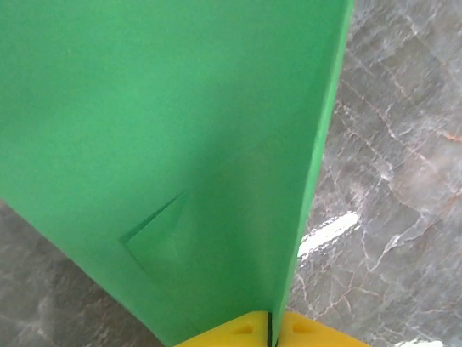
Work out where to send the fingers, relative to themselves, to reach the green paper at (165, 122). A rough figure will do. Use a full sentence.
To land the fingertips on the green paper, translate the gripper 3 centimeters to the left, 6 centimeters up and 1 centimeter forward.
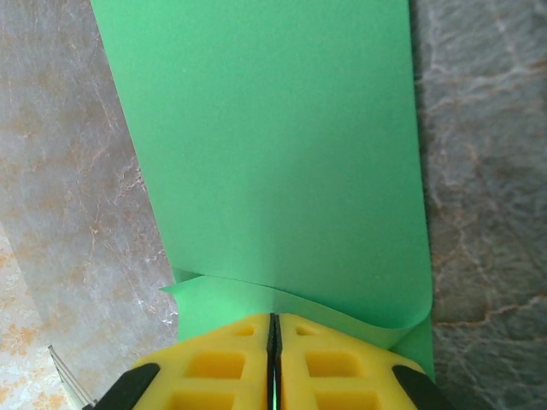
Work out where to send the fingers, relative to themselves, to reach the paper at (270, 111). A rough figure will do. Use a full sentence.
To land the fingertips on the paper at (270, 111), translate the gripper 0 centimeters to the left, 6 centimeters up and 0 centimeters forward.
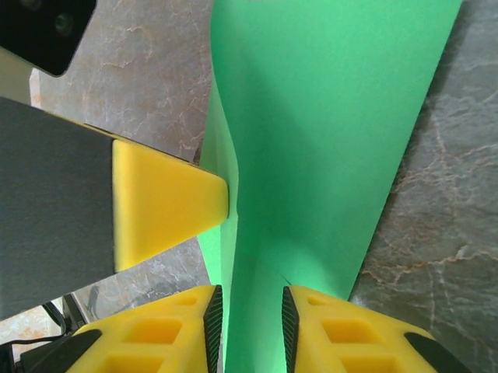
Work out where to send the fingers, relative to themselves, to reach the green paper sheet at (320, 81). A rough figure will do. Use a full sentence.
To land the fingertips on the green paper sheet, translate the gripper 2 centimeters to the right, 6 centimeters up and 3 centimeters forward.
